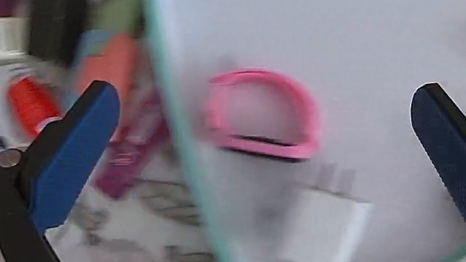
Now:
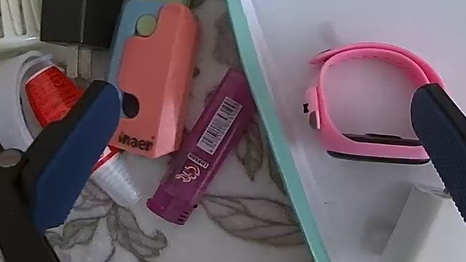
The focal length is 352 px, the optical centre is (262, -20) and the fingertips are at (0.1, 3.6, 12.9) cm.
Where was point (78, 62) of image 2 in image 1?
[51, 73]
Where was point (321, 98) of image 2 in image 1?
[216, 109]
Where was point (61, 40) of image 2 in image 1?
[41, 56]
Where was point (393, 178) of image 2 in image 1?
[276, 172]
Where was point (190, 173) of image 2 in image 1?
[125, 159]
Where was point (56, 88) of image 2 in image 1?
[32, 91]
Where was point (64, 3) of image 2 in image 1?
[43, 28]
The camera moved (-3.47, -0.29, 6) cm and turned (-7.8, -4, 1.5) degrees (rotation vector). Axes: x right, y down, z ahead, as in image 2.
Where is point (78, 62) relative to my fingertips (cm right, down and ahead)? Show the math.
In image 1: (51, 73)
Lens distortion: too large to triangulate
Estimated depth ≈ 14.5 cm
Right of the camera ≈ -8.6 cm
Down from the camera ≈ 3.8 cm
From the fingertips = (right, down, depth) - fingertips = (-8.6, 3.8, 14.5) - (0.1, 3.6, 12.9) = (-8.7, 0.2, 1.6) cm
Between the fingers? no
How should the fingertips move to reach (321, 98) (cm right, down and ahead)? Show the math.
In image 1: (216, 109)
Lens distortion: too large to triangulate
Estimated depth ≈ 13.5 cm
Right of the camera ≈ 2.4 cm
Down from the camera ≈ 4.7 cm
From the fingertips = (right, down, depth) - fingertips = (2.4, 4.7, 13.5) - (0.1, 3.6, 12.9) = (2.3, 1.1, 0.6) cm
Between the fingers? maybe
